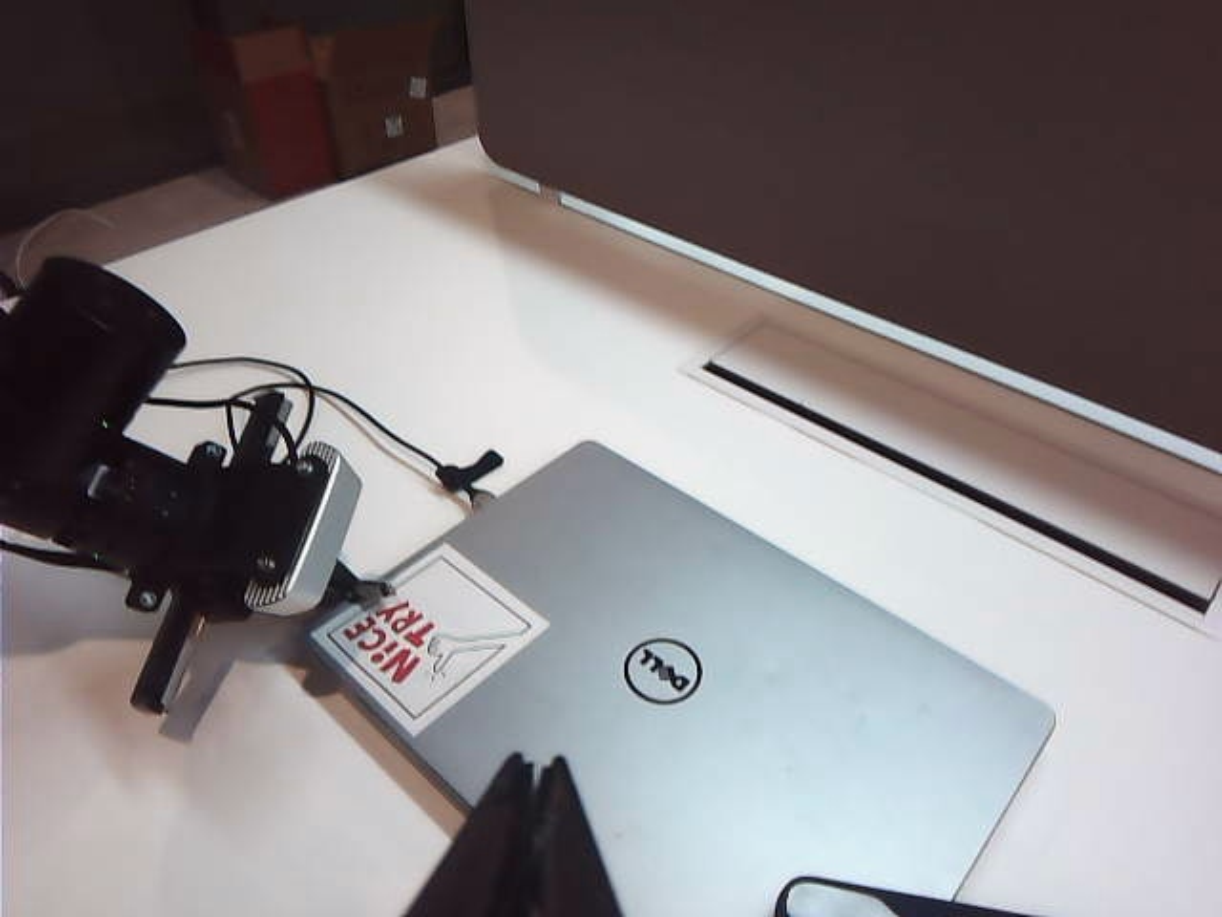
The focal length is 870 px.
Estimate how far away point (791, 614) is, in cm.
47.9
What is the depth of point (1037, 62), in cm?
53.1
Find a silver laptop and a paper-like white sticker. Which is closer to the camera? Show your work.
Silver laptop: at (757, 730), depth ≈ 42.3 cm
Paper-like white sticker: at (451, 625), depth ≈ 46.9 cm
Compare the depths: 42.3 < 46.9
Answer: silver laptop
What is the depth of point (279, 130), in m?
2.63
